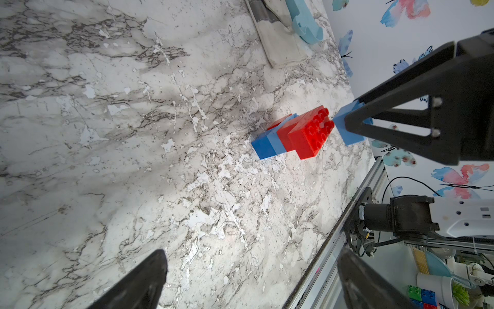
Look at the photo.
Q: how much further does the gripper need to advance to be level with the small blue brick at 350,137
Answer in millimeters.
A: 94 millimeters
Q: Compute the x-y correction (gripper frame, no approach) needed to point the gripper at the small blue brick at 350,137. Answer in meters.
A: right 0.098 meters / up 0.028 meters
